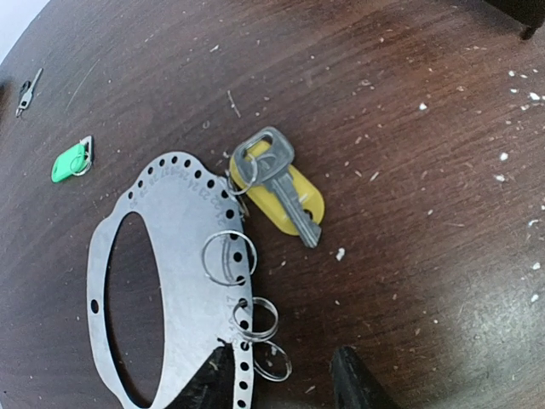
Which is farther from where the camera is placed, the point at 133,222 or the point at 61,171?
the point at 61,171

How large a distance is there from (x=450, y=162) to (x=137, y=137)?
165 millimetres

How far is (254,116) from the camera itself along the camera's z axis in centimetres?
13.0

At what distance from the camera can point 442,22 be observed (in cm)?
10.8

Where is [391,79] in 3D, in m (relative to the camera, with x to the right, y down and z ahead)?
(0.050, -0.060, 0.113)

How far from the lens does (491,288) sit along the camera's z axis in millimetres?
91

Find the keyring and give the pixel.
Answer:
(183, 213)

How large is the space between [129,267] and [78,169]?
0.086m

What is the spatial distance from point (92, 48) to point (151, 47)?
9.3 centimetres

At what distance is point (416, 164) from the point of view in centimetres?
10.6

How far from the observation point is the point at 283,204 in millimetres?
116

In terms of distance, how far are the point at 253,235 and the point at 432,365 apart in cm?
9.4

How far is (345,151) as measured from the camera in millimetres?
116

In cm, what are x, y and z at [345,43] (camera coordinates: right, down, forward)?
(3.2, -8.3, 12.1)

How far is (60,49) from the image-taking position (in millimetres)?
221

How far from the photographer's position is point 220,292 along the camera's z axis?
4.80 inches

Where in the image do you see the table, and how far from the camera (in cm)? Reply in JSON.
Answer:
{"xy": [410, 213], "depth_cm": 10.5}

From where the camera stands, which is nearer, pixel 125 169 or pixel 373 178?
pixel 373 178

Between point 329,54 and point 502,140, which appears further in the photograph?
point 329,54
